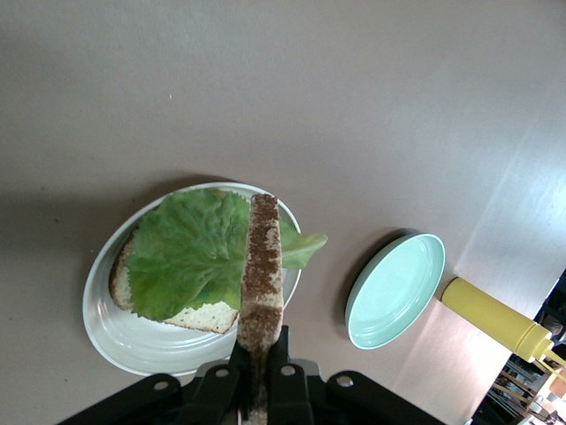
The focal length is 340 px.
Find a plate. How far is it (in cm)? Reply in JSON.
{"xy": [393, 288], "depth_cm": 52.7}
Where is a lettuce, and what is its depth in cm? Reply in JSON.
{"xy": [186, 263], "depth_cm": 24.8}
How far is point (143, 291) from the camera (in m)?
0.25
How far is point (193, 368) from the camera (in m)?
0.34
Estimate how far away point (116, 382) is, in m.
0.32
